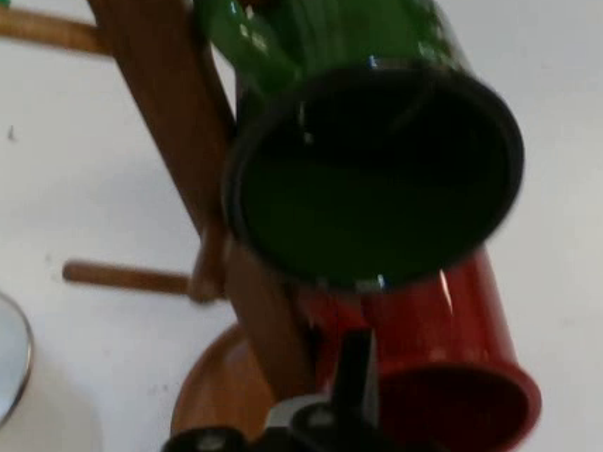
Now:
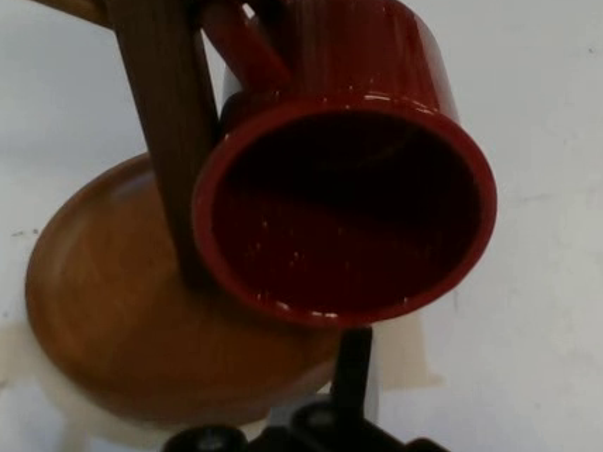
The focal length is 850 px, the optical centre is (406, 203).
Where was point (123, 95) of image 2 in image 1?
hidden
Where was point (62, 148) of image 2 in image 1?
[175, 303]
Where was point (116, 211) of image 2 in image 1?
[230, 374]
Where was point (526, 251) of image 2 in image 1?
[572, 378]
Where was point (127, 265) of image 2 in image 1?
[245, 424]
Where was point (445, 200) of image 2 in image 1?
[500, 378]
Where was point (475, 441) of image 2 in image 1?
out of view
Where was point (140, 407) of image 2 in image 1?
out of view
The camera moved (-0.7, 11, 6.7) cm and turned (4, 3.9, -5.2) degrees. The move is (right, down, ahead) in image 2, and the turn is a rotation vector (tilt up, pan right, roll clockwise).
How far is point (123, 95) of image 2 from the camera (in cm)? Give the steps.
Match in image 1: hidden, so can't triangulate
Depth ≈ 46.6 cm
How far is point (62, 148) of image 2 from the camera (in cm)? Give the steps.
Match in image 1: (175, 303)
Lens distortion: small
With the camera's turn undone = (175, 303) rotated by (-4, -3.9, 5.2) degrees = (98, 342)
Shift in y = 342 - 148 = 194 px
Pixels from centre = 342 - 203 = 139 px
Depth = (focal length × move down - pixels from centre × move ahead) / shift = (850 × 11 - 139 × 6.7) / 194 = (9350 - 931.3) / 194 = 8418.7 / 194 = 43.4 cm
